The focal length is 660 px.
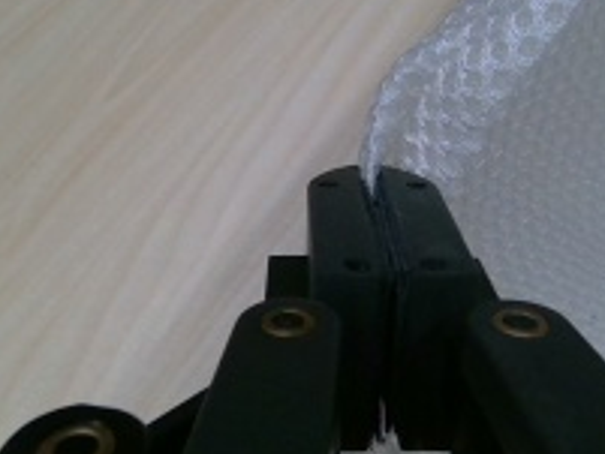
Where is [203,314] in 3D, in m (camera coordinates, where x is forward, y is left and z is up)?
(0.257, 0.039, -0.034)

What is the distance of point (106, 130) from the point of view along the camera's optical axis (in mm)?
291

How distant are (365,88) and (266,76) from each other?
0.044m

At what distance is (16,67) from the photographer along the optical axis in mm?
312

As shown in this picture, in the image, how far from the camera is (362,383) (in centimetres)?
8.5

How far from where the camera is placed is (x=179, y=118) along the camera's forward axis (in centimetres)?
28.6

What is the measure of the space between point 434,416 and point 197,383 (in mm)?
178

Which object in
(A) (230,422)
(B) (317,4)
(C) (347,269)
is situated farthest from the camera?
(B) (317,4)

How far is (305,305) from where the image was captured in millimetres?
79

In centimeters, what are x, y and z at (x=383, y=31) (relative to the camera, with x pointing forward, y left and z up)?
(28.0, -3.5, 8.4)

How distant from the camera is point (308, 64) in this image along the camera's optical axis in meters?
0.282

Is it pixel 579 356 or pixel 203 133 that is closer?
pixel 579 356

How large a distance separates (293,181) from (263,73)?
0.176ft

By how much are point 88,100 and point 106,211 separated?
5.6 centimetres

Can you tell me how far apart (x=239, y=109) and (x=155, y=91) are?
41 mm

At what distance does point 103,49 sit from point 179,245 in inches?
4.19

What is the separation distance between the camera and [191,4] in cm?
30.4

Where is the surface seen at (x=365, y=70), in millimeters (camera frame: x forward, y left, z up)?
(276, -27, 66)

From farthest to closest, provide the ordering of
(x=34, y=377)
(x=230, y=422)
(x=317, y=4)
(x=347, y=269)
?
(x=317, y=4)
(x=34, y=377)
(x=347, y=269)
(x=230, y=422)

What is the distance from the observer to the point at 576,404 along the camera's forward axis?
0.199 feet

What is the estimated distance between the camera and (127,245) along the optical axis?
272mm

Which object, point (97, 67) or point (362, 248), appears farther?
point (97, 67)

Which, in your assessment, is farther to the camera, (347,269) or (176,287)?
(176,287)
